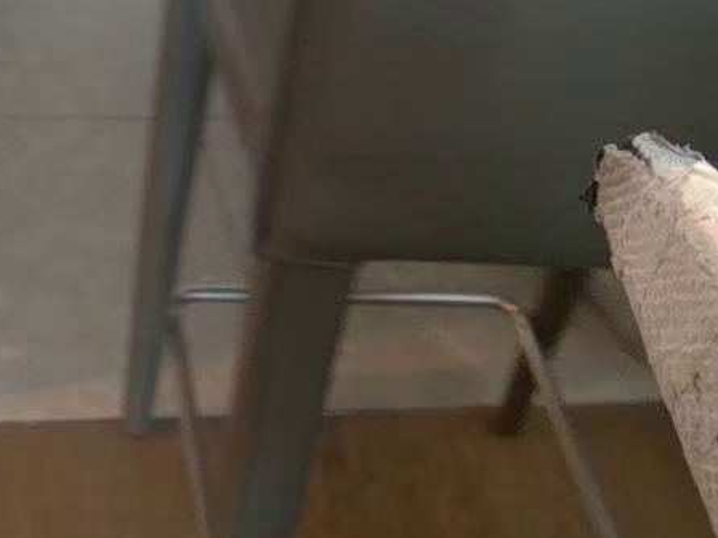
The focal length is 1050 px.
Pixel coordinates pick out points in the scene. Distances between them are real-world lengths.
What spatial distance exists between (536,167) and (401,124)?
57 mm

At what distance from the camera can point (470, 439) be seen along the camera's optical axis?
111.7 cm

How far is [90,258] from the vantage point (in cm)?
121.4

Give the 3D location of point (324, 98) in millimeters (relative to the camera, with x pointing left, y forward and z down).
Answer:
(13, 377, -61)

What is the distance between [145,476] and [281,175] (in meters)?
0.647

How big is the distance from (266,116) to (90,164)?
1.024m

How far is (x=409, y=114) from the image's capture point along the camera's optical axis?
387 mm

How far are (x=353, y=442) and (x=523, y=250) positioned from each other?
664 mm

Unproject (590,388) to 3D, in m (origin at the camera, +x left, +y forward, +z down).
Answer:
(-0.241, 1.222, 0.128)

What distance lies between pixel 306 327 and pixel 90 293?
766 mm

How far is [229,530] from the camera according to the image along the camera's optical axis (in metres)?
0.533

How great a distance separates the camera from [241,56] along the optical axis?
19.08 inches

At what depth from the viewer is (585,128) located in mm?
408

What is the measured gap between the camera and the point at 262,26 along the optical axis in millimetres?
505

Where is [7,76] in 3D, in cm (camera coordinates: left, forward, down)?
(53.5, 151.6, -29.7)

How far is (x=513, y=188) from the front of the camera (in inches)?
16.48

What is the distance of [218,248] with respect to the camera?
1.275 m
